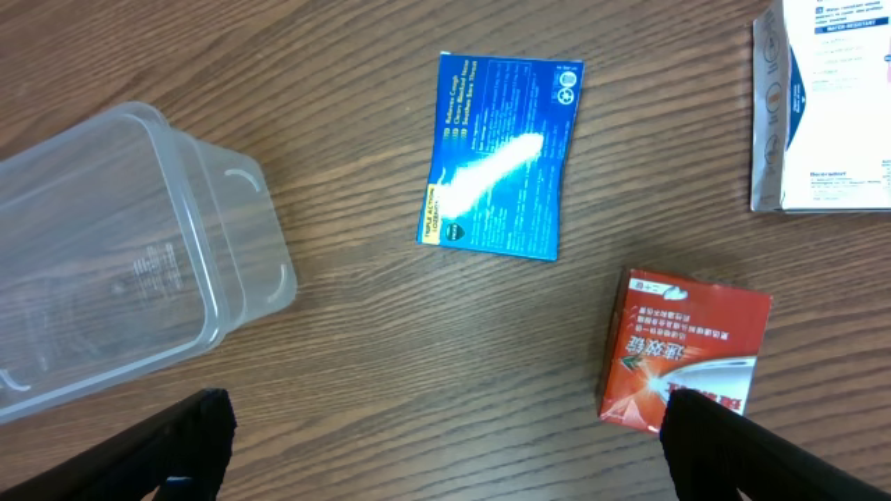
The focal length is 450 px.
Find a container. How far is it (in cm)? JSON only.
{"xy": [146, 259], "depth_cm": 34.4}
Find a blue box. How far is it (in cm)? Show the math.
Pixel: (506, 98)
Edge pixels: (487, 251), (512, 59)
Size in the image = sqrt((512 - 487)**2 + (251 - 59)**2) = 194 px
True size ~ 10.9 cm
Depth = focal length * true size / size in the image = 450 * 10.9 / 194 = 25.3 cm
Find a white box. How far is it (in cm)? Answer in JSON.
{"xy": [822, 139], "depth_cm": 21.5}
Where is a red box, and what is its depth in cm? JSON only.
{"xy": [688, 322], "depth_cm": 23.6}
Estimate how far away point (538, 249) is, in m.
0.25
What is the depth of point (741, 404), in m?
0.23
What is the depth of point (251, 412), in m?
0.33
